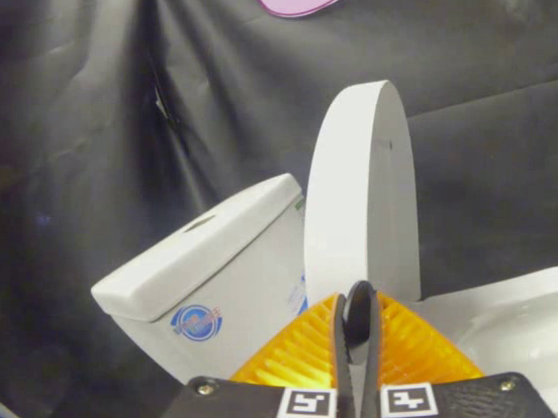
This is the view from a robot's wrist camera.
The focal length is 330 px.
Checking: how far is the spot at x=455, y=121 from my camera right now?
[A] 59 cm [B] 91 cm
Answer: [A]
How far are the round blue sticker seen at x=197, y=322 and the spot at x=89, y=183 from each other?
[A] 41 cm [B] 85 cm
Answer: [A]
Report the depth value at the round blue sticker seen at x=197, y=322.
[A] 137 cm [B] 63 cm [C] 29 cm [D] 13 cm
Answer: [C]
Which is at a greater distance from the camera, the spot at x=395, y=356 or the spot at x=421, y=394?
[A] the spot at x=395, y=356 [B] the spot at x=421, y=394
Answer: [A]
